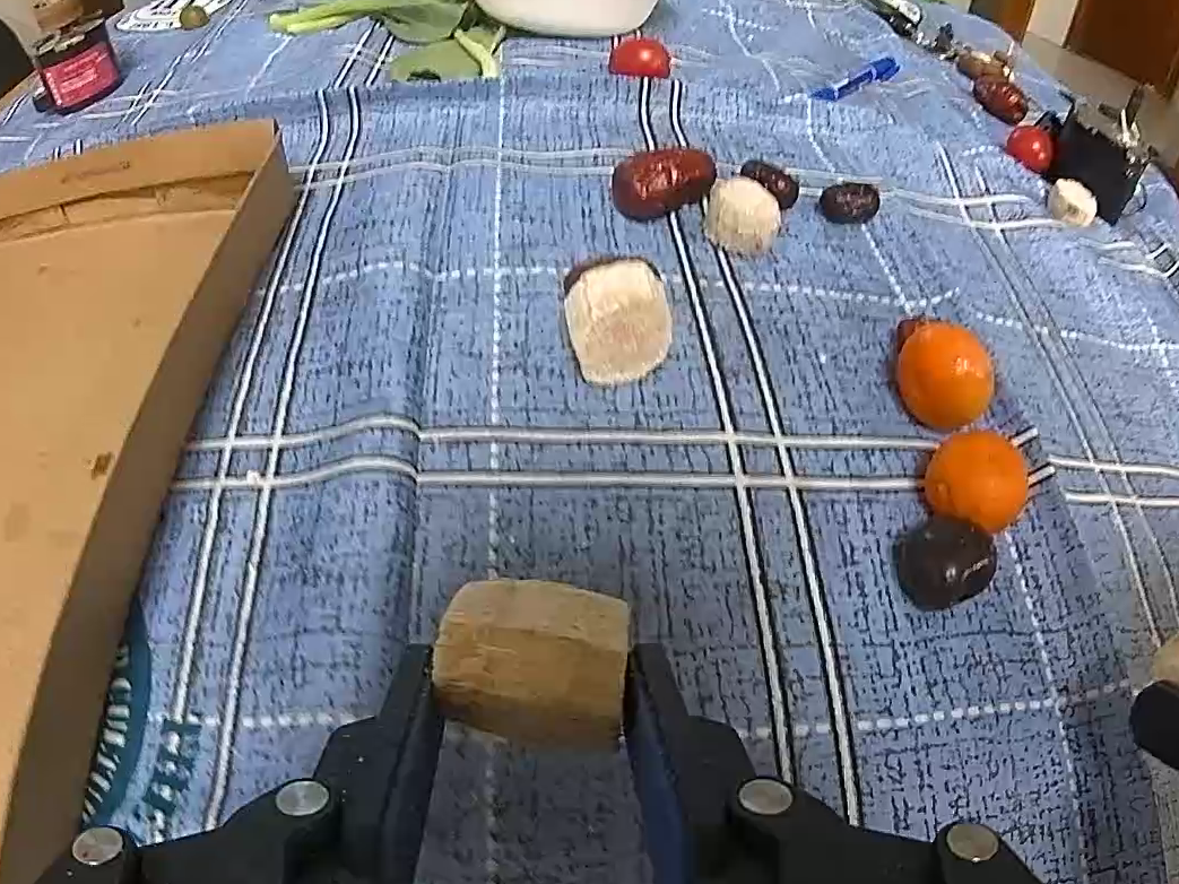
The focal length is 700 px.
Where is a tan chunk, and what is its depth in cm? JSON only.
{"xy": [527, 661], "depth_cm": 10.3}
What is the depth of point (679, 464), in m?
0.196
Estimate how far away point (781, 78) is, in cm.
33.5
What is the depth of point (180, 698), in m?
0.156
